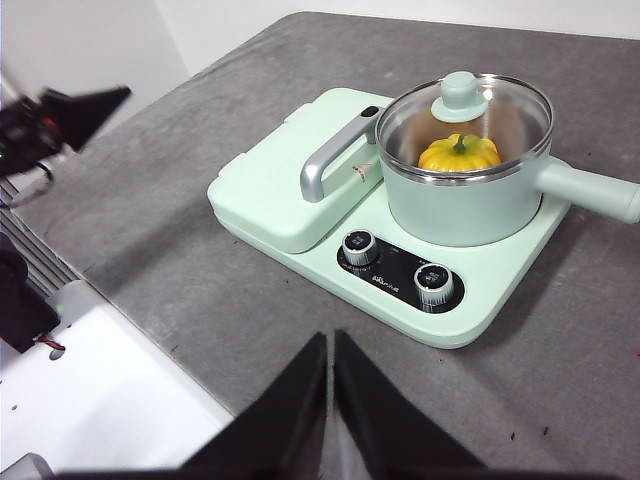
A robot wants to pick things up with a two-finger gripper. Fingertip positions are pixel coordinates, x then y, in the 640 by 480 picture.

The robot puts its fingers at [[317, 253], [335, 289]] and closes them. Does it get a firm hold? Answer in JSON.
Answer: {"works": false, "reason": "misses"}

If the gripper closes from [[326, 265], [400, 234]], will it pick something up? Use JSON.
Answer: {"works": false, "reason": "blocked"}

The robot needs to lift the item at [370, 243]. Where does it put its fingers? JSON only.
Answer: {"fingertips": [[345, 226], [384, 276]]}

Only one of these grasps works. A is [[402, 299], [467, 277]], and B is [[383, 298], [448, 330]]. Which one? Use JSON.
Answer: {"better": "A", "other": "misses"}

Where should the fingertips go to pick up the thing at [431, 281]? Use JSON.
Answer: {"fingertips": [[404, 291], [464, 282]]}

